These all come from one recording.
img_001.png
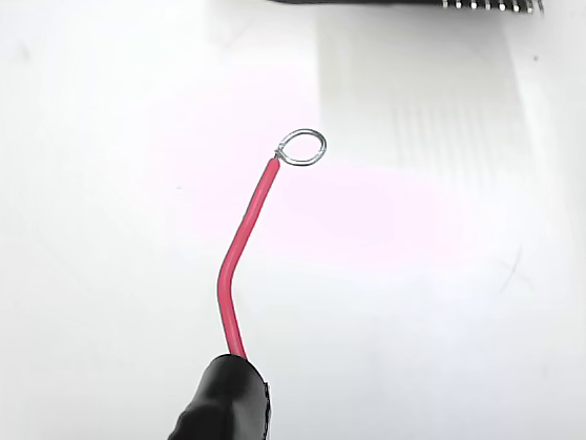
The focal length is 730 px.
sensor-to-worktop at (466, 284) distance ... 26.7 centimeters
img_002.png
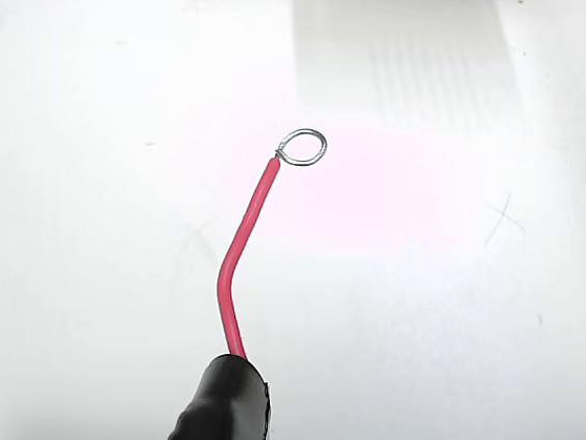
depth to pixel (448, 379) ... 22.9 centimeters
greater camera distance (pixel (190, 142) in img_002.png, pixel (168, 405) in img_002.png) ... pixel (190, 142) in img_002.png
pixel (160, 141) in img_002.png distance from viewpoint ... 27.7 centimeters
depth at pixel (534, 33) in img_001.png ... 32.4 centimeters
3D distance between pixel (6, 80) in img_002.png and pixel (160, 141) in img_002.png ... 8.8 centimeters
